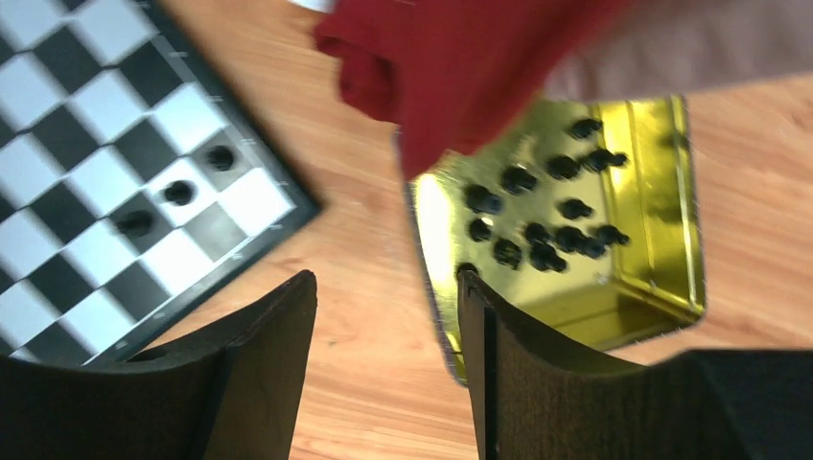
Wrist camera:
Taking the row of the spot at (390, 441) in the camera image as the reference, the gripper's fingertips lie above it.
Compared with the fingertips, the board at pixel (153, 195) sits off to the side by 0.148 metres left.
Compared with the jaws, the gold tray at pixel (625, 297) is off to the right.
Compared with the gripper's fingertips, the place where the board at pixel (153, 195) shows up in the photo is higher.
